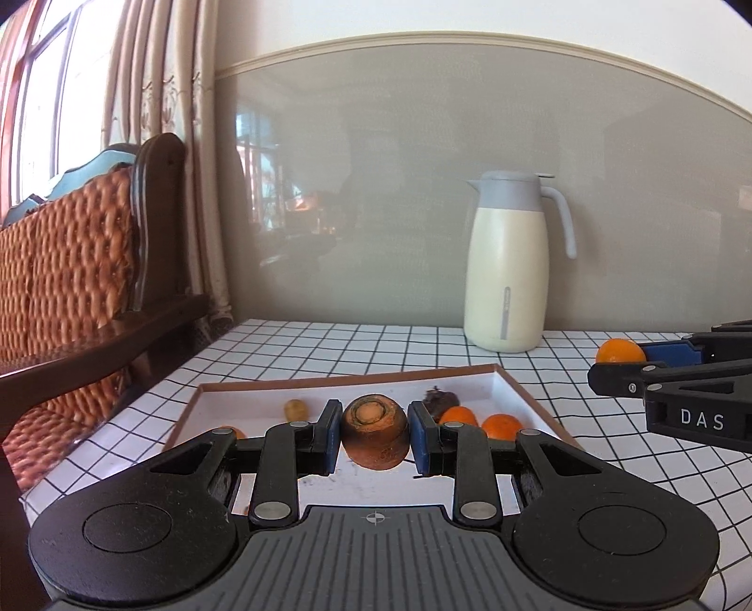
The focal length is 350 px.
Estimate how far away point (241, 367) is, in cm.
48.6
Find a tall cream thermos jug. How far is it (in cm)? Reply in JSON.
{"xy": [507, 257], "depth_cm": 46.9}
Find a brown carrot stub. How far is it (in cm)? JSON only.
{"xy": [374, 434], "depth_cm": 12.8}
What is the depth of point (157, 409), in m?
0.368
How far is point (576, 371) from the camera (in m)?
0.440
